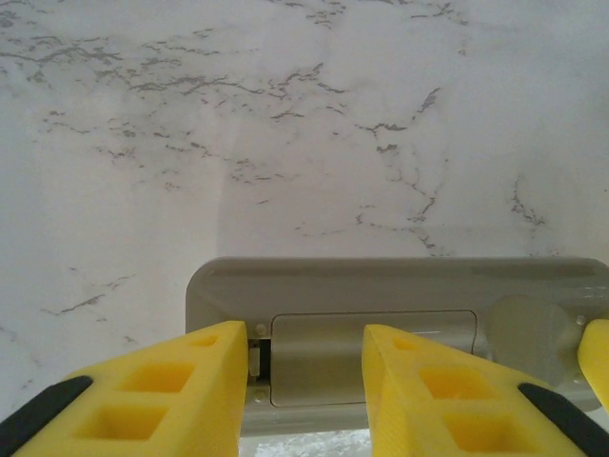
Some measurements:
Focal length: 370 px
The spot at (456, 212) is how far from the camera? 4.9 inches
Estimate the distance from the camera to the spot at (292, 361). 3.7 inches
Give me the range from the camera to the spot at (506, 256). 5.0 inches
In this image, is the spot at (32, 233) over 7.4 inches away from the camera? no
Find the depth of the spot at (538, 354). 4.1 inches
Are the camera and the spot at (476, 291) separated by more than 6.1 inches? no
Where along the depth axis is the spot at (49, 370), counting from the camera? 4.3 inches
